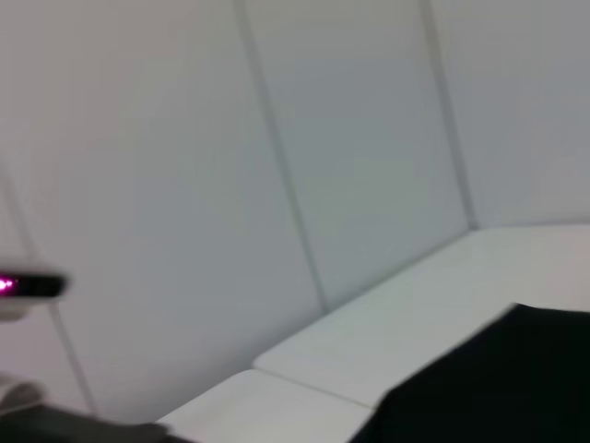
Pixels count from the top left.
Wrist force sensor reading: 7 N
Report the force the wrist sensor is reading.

The wrist sensor is reading 7 N.

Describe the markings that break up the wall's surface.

Thin, slightly darker grey seams divide it into panels.

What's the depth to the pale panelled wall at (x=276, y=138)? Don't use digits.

Ninety-two centimetres.

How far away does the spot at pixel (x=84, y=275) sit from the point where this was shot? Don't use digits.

Seventy-eight centimetres.

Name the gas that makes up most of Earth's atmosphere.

Nitrogen makes up most of Earth's atmosphere.

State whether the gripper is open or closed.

It isn't possible to tell, because no gripper fingers can be clearly made out in view.

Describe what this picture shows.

A tilted, slightly blurry view shows a pale panelled wall above white flat surfaces, with a black shape at the lower right and a dark object with a glowing pinkish light at the left edge.

